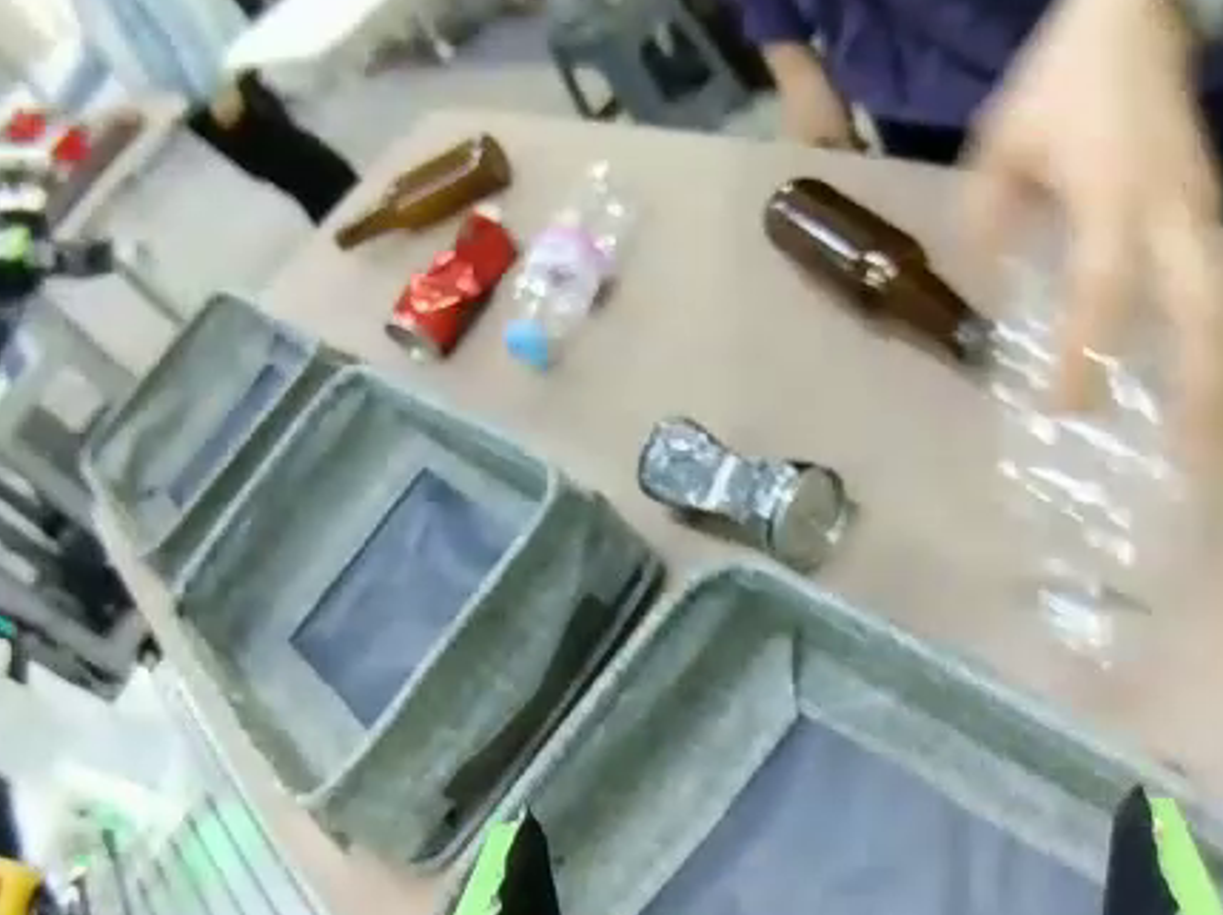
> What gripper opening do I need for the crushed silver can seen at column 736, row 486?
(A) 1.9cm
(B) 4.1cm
(B)
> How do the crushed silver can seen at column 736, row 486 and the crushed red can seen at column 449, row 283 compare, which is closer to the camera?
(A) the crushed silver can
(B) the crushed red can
(A)
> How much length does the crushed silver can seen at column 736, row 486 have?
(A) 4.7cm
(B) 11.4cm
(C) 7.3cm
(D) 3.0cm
(B)
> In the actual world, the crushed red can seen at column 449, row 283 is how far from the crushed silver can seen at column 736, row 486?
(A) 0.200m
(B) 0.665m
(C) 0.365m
(C)
